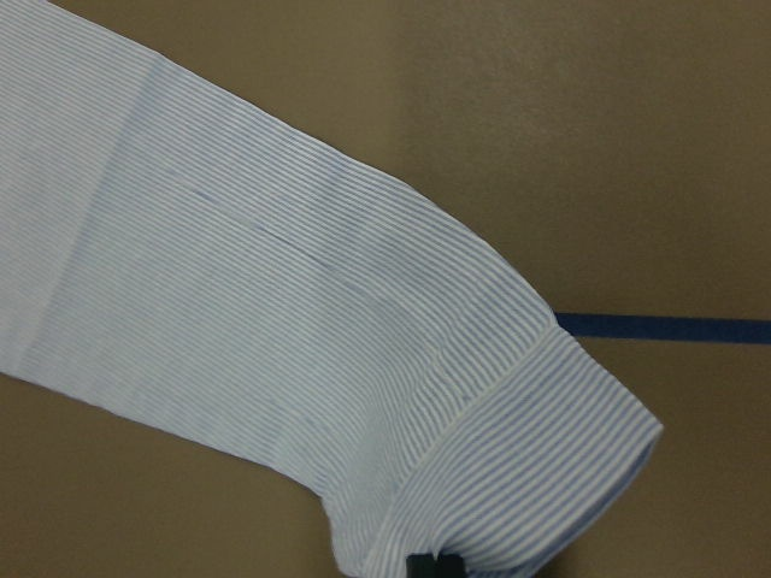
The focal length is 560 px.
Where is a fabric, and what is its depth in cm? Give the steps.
Location: (221, 282)
Edges: (198, 441), (363, 164)
Span in pixels = sqrt((363 - 198)^2 + (441 - 164)^2) = 322 px
True span ≈ 15.3 cm
Depth = focal length * true span / span in pixels = 560 * 15.3 / 322 = 26.6 cm
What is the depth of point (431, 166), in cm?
25.8
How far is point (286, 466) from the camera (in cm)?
25.5
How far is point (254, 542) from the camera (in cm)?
25.7
